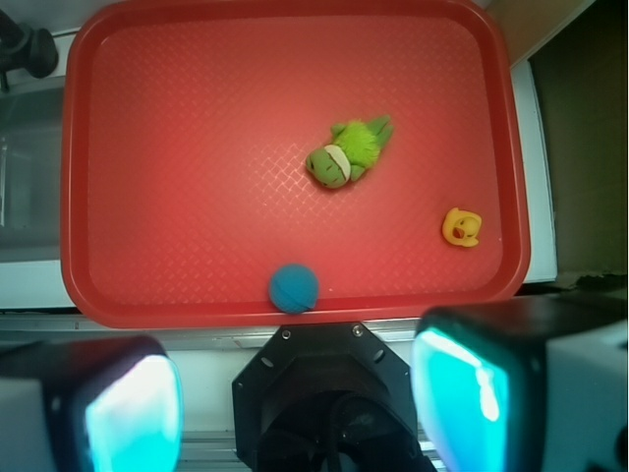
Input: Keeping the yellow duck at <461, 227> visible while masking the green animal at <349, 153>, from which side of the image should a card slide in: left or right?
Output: left
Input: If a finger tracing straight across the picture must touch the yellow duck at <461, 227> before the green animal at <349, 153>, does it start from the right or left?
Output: right
